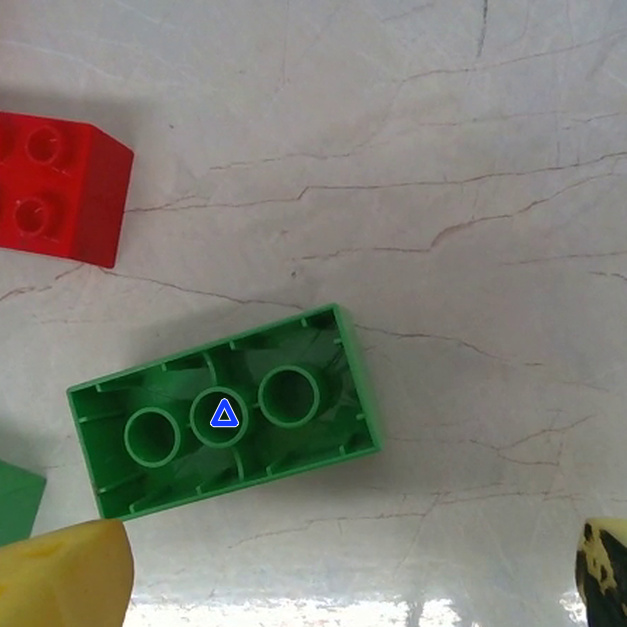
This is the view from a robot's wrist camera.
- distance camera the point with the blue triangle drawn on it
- 126 millimetres
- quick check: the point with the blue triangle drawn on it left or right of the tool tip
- left
